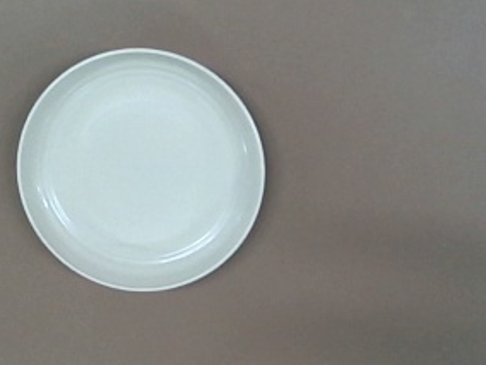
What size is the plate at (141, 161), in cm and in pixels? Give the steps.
Real size ≈ 19.9 cm
Edges: (17, 170), (264, 170)
Size in the image = 264 - 17 = 247 px
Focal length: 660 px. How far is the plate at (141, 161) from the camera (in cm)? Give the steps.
Depth = focal length × real size / size in the image = 660 × 19.9 / 247 = 53.2 cm
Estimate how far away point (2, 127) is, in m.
0.548
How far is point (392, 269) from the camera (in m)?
0.581
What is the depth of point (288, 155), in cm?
55.5
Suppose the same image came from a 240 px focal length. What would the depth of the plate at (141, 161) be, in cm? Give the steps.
Depth = focal length × real size / size in the image = 240 × 19.9 / 247 = 19.3 cm
